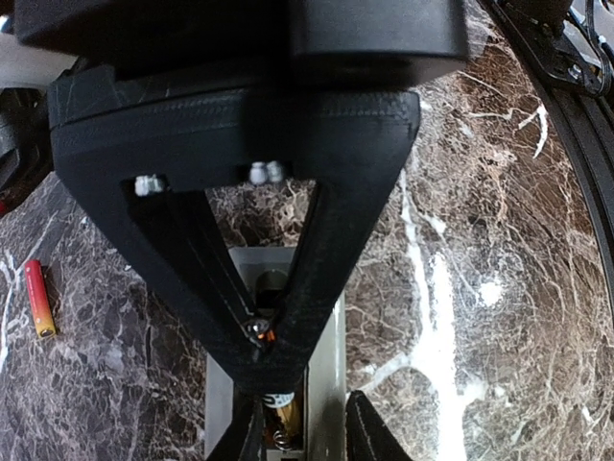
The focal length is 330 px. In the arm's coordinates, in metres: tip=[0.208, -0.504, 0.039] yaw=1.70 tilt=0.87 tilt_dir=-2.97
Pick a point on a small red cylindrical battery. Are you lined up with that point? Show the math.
Small red cylindrical battery: pixel (36, 292)
Where the gripper would land if it went straight down: (307, 406)
Gap right in the image: about -0.136 m
Gap up in the image: about 0.038 m
Image right, in the arm's axes = (cos(yaw), sin(yaw)) = (cos(1.70), sin(1.70)) = (-0.129, 0.992)
Image up, in the arm's axes = (-sin(yaw), cos(yaw)) = (-0.992, -0.129)
Move = gap right * image right + gap up * image up = -0.136 * (-0.129, 0.992) + 0.038 * (-0.992, -0.129) = (-0.020, -0.140) m
New position = tip + move = (0.208, -0.504) + (-0.020, -0.140) = (0.188, -0.644) m
Distance to move = sqrt((-0.020)^2 + (-0.140)^2) = 0.141 m
Lined up (within 0.02 m)? 0.141 >= 0.02, so no
